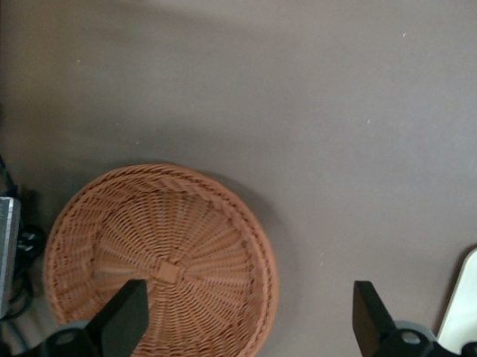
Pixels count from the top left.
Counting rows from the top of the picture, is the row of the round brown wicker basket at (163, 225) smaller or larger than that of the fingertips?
Smaller.
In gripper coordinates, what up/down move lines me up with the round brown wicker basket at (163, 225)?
Down 6.5 cm.
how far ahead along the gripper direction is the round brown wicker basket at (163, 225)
28.5 cm.
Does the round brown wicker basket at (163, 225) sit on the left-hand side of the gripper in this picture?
Yes.
